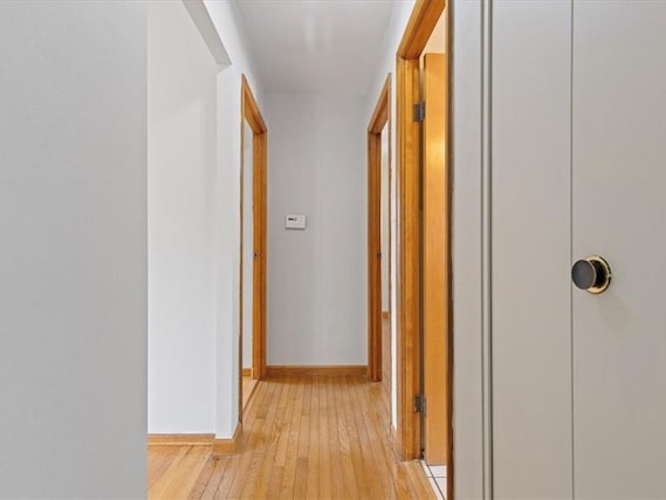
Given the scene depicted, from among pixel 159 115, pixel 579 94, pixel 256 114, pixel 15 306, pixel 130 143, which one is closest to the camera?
pixel 15 306

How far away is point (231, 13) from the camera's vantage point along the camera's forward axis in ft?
8.56

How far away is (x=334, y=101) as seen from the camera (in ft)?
14.2

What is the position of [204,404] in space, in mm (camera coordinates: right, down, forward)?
(-712, 853, 2684)

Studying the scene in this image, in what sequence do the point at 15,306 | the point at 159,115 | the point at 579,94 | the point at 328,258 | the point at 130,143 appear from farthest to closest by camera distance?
the point at 328,258 > the point at 159,115 > the point at 130,143 > the point at 579,94 > the point at 15,306

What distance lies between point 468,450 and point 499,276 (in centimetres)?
54

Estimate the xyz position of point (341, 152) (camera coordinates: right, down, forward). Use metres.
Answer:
(0.07, -0.86, 4.33)

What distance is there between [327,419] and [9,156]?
273 cm

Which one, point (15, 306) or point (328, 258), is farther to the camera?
point (328, 258)

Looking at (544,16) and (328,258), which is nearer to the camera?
(544,16)

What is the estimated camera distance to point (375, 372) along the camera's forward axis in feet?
13.5

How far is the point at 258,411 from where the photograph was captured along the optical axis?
130 inches

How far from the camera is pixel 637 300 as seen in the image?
743mm

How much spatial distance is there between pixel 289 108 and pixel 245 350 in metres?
2.16

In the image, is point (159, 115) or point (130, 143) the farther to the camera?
point (159, 115)

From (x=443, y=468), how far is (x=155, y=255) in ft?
6.07

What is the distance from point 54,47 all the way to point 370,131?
3356 mm

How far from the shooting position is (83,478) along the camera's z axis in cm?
95

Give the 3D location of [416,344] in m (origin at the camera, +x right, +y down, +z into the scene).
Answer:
(0.42, 0.48, 2.51)

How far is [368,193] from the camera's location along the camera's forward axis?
419 centimetres

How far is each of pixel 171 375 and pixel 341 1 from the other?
230 cm

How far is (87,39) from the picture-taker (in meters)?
0.95

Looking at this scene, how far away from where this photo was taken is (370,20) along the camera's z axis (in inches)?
118
